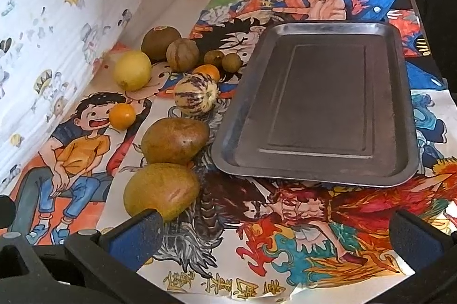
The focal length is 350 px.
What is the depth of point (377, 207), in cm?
29.5
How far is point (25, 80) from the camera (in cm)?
32.2
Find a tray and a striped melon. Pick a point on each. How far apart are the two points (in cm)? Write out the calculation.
Tray: pixel (322, 102), depth ~ 40.3 cm
Striped melon: pixel (195, 96), depth ~ 38.1 cm
Gap in the image plane ~ 14.3 cm
Depth gap = 40.3 - 38.1 = 2.2 cm
Total distance = sqrt(gap in the image plane**2 + depth gap**2) = sqrt(14.3**2 + 2.2**2) = 14.5 cm
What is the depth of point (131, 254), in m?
0.099
